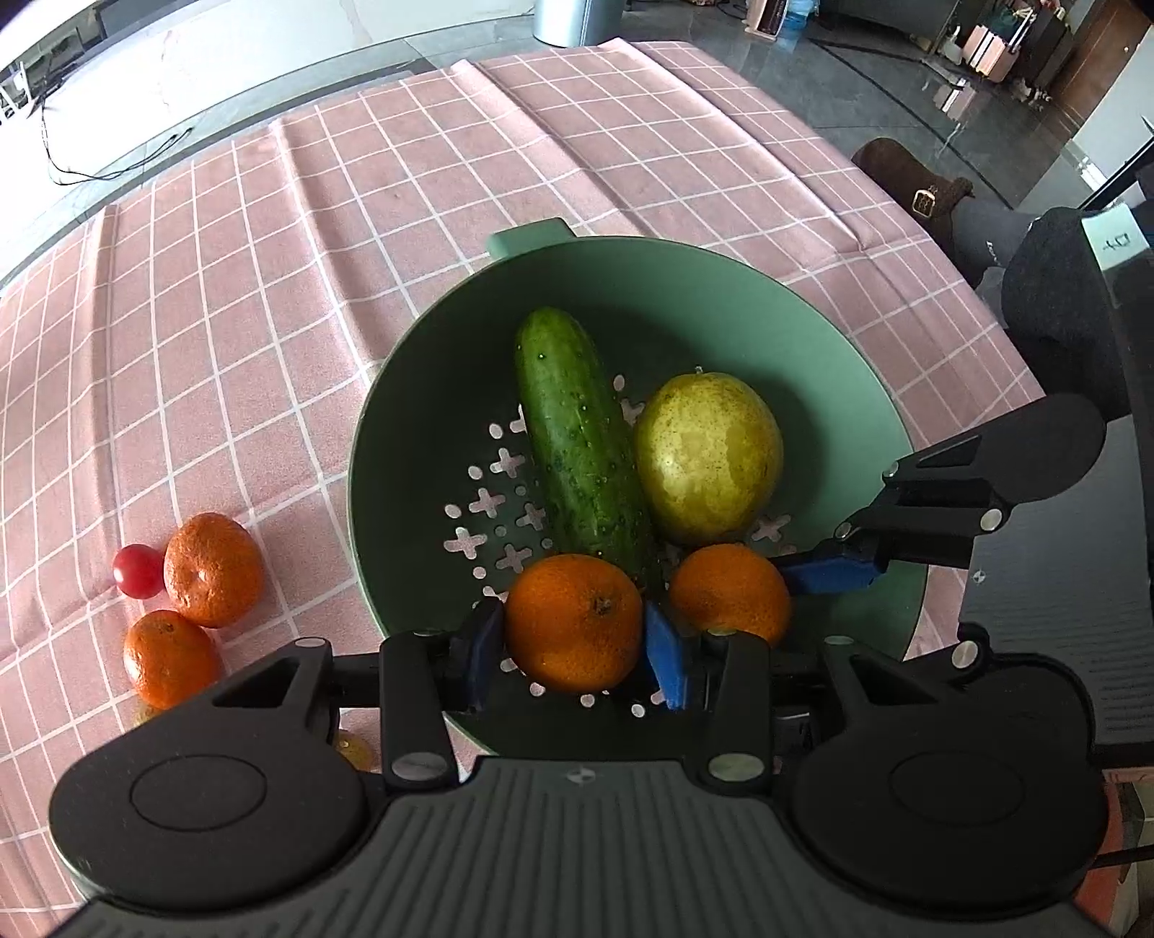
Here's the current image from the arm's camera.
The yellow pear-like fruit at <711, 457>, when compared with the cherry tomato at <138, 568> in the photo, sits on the right.
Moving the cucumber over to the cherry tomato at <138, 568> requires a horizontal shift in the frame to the left.
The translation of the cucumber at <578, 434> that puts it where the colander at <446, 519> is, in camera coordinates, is 2.1 inches to the left, 1.2 inches down and 1.2 inches forward.
